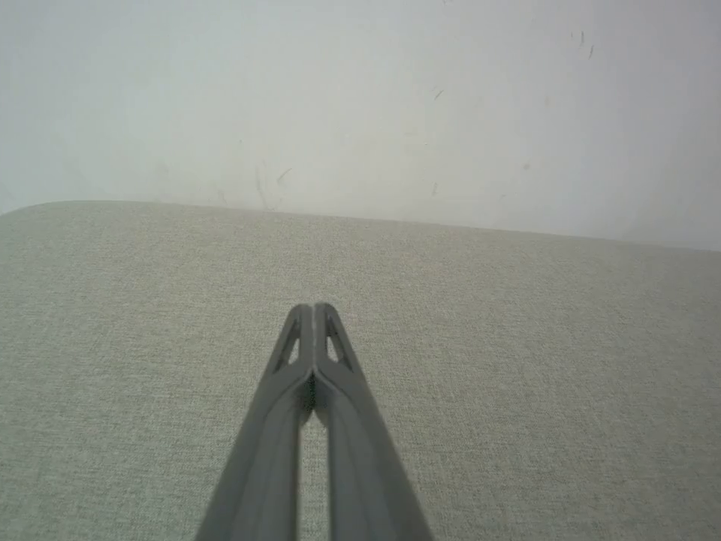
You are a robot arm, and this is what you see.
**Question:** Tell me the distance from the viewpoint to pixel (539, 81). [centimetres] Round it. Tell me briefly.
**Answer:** The z-distance from the camera to pixel (539, 81) is 50 cm.

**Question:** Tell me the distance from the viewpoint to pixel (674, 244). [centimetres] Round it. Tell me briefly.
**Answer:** The z-distance from the camera to pixel (674, 244) is 67 cm.

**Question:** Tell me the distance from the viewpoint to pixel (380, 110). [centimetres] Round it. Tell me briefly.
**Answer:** The z-distance from the camera to pixel (380, 110) is 51 cm.

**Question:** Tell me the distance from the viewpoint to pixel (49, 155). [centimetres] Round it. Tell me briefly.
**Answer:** The z-distance from the camera to pixel (49, 155) is 50 cm.

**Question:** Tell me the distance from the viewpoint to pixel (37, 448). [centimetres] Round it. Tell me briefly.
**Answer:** The z-distance from the camera to pixel (37, 448) is 16 cm.

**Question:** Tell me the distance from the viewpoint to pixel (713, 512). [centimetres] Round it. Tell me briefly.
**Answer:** The z-distance from the camera to pixel (713, 512) is 19 cm.

